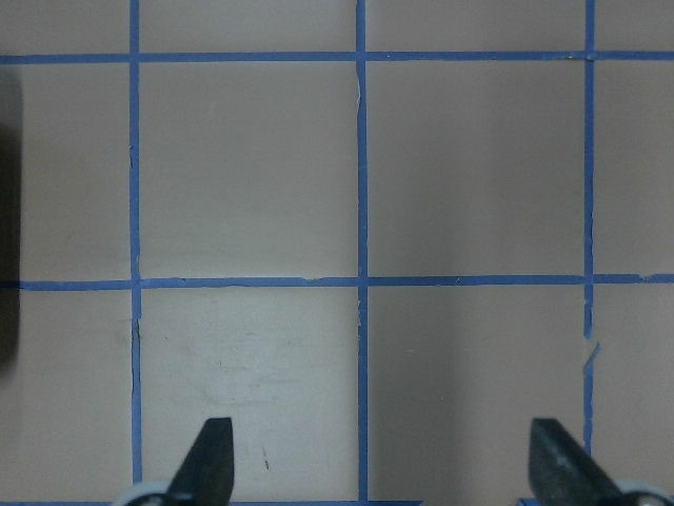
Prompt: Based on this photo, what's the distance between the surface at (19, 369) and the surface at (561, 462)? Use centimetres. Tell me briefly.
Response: 56.5 centimeters or so.

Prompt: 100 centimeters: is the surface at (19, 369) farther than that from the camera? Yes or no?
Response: No

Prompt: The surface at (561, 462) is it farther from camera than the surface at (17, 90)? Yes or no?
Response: No

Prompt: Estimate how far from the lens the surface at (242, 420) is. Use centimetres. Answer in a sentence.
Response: I'd say 52.1 centimeters.

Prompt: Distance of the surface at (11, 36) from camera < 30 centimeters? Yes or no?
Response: No

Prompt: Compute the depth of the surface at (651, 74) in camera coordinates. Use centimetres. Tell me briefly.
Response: 52.1 centimeters, roughly.

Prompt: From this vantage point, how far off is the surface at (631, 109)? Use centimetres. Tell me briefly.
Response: 52.1 centimeters or so.

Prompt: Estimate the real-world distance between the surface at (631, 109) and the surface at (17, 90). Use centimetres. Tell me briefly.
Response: Straight line: 65.5 centimeters.

